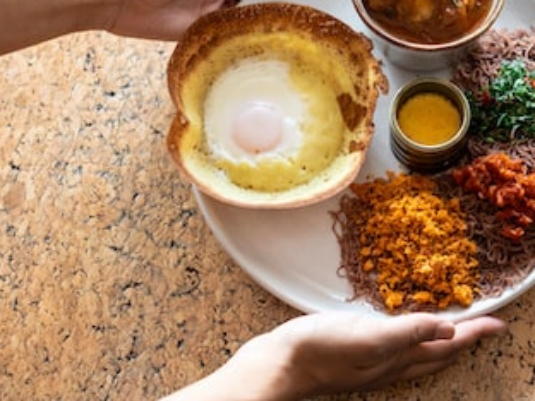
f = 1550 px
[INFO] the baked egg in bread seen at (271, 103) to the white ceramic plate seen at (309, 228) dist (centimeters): 9.2
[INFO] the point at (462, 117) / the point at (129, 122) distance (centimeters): 23.8
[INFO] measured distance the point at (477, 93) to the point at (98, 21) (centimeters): 26.9
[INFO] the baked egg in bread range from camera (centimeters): 106.2
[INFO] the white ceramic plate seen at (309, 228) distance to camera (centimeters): 103.4
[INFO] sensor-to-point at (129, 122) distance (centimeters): 108.9
